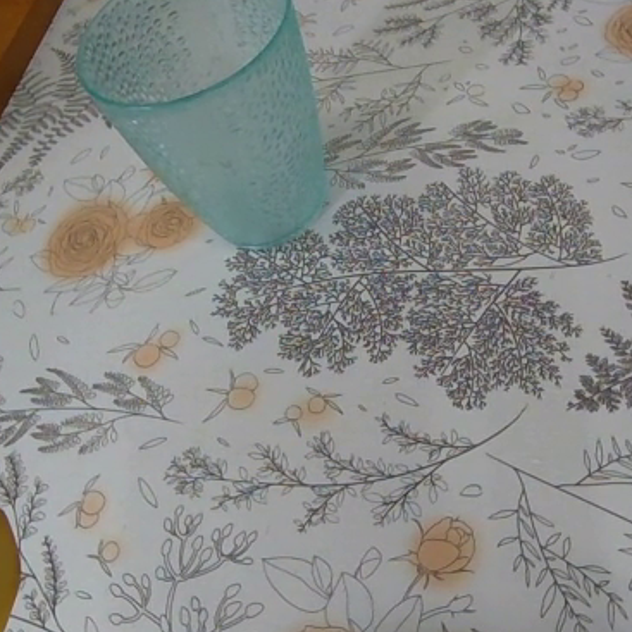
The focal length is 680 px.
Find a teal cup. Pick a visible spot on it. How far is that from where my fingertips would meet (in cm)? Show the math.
Where the fingertips would meet: at (346, 536), depth ≈ 9.3 cm
Teal cup: at (207, 97), depth ≈ 20.3 cm
Ahead = object depth − fingertip depth = 20.3 − 9.3 = 11.0 cm
Right of the fingertips ≈ -4.0 cm
Down from the fingertips ≈ -9.1 cm
Straight-line distance = √(ahead² + right² + down²) = √(11.0² + (-4.0)² + (-9.1)²) = 14.8 cm
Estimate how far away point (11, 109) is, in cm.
38.7
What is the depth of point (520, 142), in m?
0.293
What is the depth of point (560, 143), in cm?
28.8
